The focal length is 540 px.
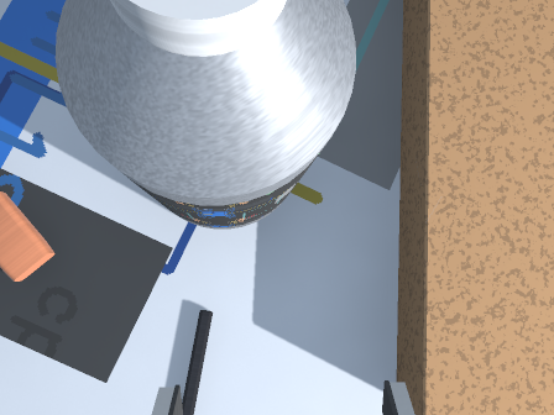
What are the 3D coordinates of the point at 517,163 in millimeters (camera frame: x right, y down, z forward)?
(91, -17, 201)

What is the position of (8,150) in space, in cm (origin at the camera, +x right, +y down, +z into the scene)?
(-10.9, -2.3, 22.2)

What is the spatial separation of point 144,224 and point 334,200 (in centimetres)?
8.0

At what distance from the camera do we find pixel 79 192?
22.2cm

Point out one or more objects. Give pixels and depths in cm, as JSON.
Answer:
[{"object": "bottle", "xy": [204, 9], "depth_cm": 7.2}, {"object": "USB stick", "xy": [0, 227], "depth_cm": 20.9}, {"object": "box", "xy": [543, 163], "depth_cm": 20.2}]

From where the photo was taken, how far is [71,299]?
0.218m

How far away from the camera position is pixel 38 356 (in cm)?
21.5

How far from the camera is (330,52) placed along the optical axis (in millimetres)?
110

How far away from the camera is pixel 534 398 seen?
193 mm

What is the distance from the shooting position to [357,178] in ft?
0.758

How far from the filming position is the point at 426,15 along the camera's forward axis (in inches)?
8.18

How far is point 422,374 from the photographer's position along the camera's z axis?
0.192 m
